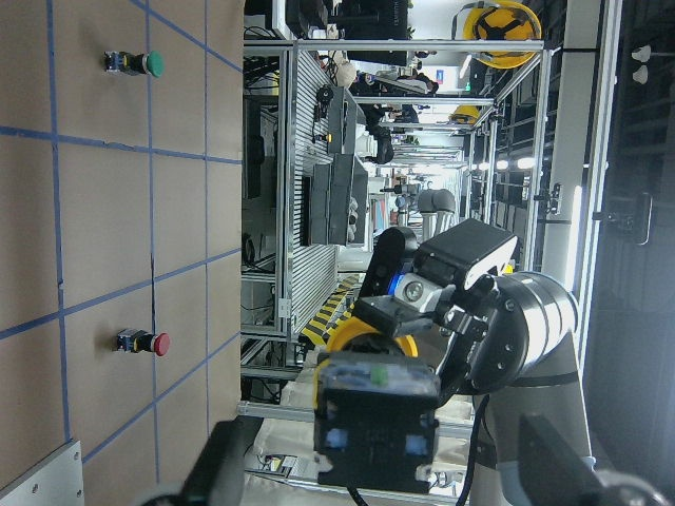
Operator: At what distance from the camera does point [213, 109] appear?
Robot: ~113.8 centimeters
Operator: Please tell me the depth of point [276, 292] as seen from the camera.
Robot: ~202.3 centimeters
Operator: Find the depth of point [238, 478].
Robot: ~14.0 centimeters
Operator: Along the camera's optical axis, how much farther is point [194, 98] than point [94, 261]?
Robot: ~29.9 centimeters
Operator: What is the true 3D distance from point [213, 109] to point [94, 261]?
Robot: ~53.2 centimeters
